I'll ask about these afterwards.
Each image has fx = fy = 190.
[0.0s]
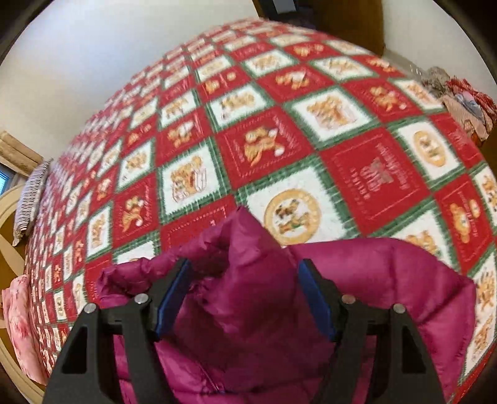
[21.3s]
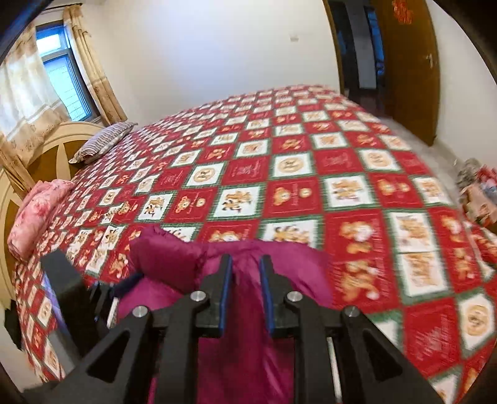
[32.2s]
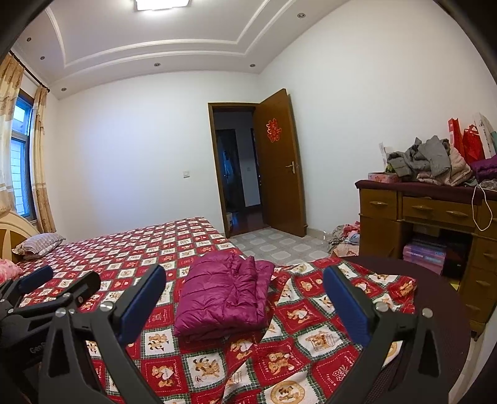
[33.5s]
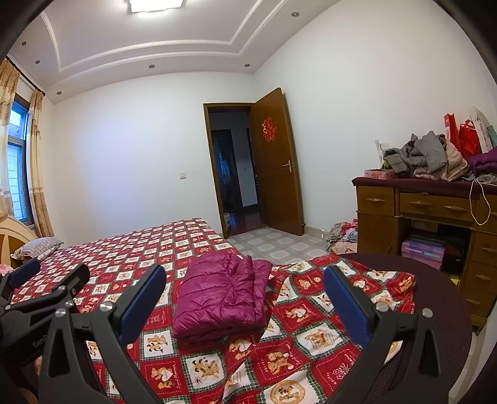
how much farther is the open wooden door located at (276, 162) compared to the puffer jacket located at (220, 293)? 226.1 cm
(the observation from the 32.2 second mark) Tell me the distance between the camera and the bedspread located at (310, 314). 37.1 cm
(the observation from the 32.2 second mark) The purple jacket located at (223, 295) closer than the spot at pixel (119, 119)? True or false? true
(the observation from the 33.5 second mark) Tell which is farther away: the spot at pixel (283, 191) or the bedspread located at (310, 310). the spot at pixel (283, 191)
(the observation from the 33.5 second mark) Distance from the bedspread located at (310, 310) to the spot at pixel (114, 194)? 263.5 cm
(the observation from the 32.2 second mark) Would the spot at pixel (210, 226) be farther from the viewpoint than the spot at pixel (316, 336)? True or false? true
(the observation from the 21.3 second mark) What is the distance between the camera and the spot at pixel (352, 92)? 271.4 cm
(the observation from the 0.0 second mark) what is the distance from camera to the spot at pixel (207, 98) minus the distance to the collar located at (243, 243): 17.9 cm
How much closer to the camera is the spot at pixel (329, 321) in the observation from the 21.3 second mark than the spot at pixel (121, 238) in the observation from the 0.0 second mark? 16.8 cm
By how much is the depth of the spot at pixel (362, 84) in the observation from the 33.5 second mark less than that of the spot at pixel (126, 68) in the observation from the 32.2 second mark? 59.0 cm
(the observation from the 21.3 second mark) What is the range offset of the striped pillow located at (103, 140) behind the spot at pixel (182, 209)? 77.1 cm
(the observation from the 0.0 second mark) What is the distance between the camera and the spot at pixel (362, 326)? 5.3 cm
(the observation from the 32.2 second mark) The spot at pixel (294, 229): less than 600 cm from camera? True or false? true
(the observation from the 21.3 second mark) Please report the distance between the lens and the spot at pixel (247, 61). 156.1 cm
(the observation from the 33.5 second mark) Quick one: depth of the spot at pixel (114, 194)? 214.3 cm
